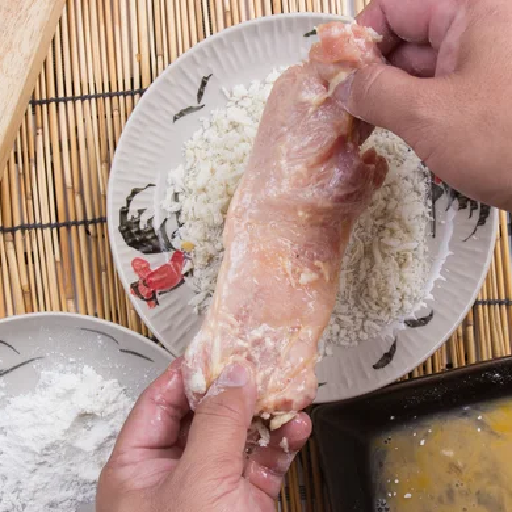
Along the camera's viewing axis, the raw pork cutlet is forty-two centimetres out.
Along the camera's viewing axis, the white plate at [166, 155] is forty-eight centimetres out.
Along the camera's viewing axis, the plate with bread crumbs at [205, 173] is forty-seven centimetres out.
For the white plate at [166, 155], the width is twenty centimetres.
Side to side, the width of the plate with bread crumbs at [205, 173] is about twenty centimetres.
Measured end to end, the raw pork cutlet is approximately eighteen centimetres.
